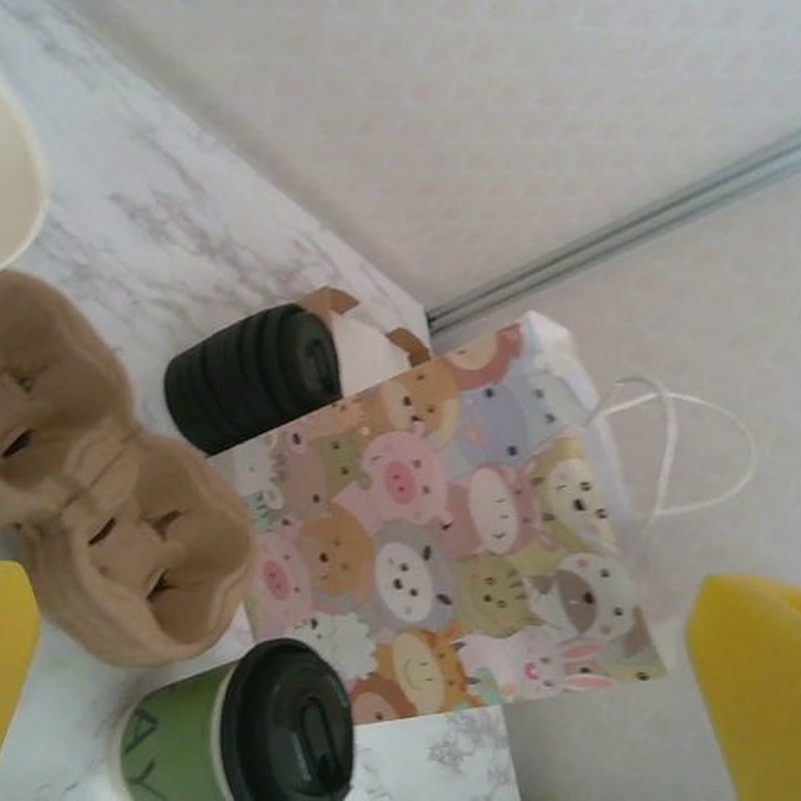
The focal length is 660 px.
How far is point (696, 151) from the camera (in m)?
0.807
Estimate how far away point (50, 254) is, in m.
0.452
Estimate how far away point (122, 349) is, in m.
0.474
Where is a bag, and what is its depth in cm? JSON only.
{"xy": [449, 526], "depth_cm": 39.7}
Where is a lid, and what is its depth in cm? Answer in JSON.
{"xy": [286, 710], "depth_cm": 31.1}
